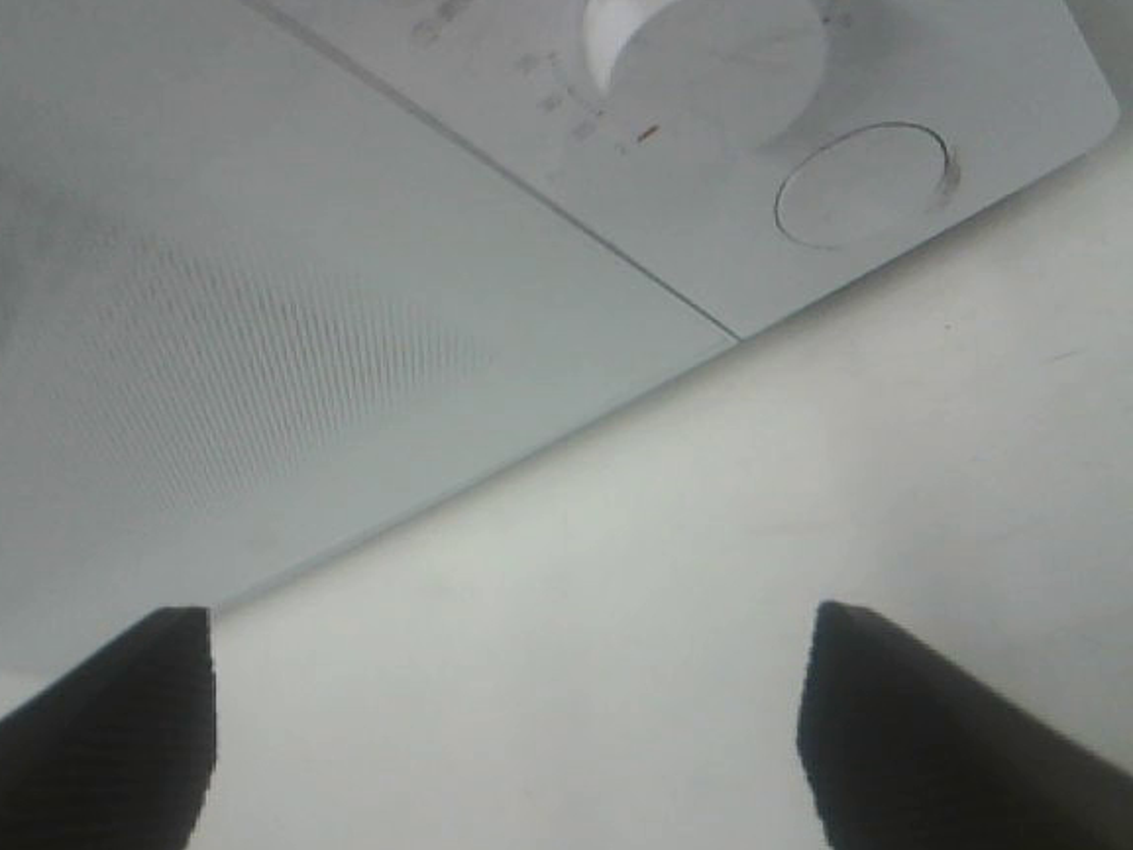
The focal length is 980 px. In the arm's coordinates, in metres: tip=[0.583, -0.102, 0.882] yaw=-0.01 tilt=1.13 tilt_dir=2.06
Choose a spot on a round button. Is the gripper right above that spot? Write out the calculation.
Round button: pixel (859, 181)
Spot straight below the gripper: (941, 818)
Error right in the image: about 0.036 m, after correcting for the viewing angle (in raw pixels, the point is left of the landing spot)
Error up in the image: about 0.106 m
Image right, in the arm's axes = (cos(yaw), sin(yaw)) = (cos(-0.01), sin(-0.01)) = (1.000, -0.010)
Image up, in the arm's axes = (-sin(yaw), cos(yaw)) = (0.010, 1.000)
Move = error right * image right + error up * image up = 0.036 * (1.000, -0.010) + 0.106 * (0.010, 1.000) = (0.037, 0.106) m
New position = tip + move = (0.583, -0.102) + (0.037, 0.106) = (0.620, 0.004) m
Length of the move = sqrt(0.037^2 + 0.106^2) = 0.112 m
Lined up (within 0.02 m)? 0.112 >= 0.02, so no
